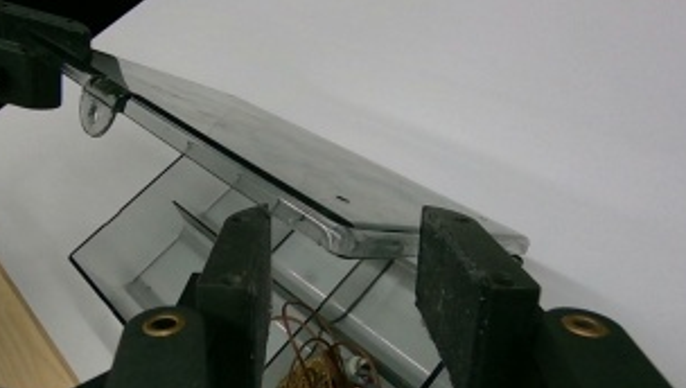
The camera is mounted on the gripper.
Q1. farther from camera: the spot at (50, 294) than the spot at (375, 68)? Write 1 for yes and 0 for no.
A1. 0

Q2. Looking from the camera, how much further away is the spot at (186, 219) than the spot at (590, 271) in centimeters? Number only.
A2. 6.0

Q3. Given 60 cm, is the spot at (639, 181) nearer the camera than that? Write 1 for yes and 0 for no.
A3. 1

